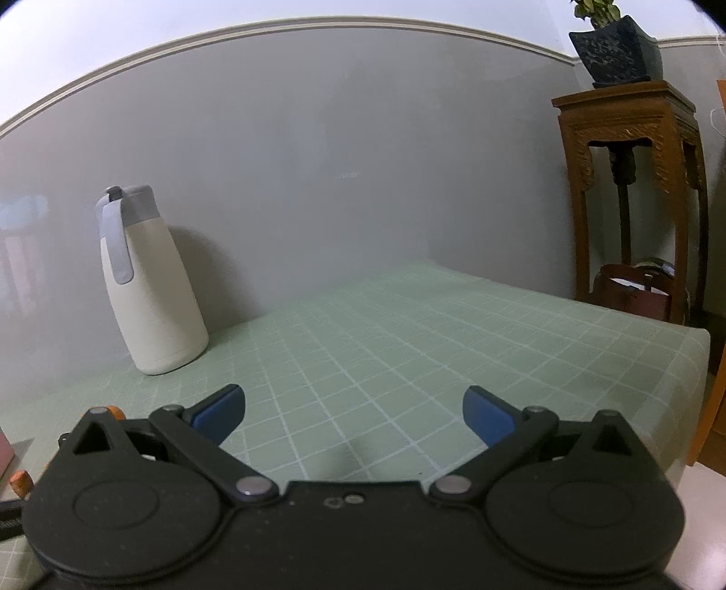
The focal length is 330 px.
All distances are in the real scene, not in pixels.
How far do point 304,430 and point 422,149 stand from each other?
1.857 ft

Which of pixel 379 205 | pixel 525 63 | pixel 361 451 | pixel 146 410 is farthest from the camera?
pixel 525 63

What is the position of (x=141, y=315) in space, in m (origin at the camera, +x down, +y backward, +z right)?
(0.008, -0.381, -0.279)

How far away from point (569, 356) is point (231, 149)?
1.797 ft

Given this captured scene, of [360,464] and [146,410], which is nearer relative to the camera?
[360,464]

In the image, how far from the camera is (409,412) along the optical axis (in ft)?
0.791

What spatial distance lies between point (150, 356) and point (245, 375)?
0.159 metres

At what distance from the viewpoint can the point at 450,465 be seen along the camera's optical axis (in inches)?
7.06

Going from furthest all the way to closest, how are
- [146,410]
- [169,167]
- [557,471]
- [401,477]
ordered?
[169,167], [146,410], [401,477], [557,471]

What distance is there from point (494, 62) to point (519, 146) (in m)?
0.228

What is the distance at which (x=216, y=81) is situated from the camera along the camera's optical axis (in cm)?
44.9

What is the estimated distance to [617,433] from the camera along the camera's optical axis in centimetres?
6.6

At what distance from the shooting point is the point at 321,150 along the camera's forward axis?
0.540m

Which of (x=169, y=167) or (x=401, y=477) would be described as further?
(x=169, y=167)

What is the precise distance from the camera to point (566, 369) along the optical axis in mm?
226

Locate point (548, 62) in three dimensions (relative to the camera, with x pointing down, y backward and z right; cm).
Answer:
(-73.3, -67.3, 57.7)

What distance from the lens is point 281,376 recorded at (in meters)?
0.343

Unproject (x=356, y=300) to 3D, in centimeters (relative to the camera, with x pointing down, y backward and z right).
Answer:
(-1.4, -52.2, 0.4)

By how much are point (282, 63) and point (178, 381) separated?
0.547m

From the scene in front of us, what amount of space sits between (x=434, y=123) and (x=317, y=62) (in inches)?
10.28

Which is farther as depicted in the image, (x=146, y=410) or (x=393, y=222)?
(x=393, y=222)

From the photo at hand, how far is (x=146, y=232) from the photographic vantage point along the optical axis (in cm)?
37.3

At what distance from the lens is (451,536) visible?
0.142 ft
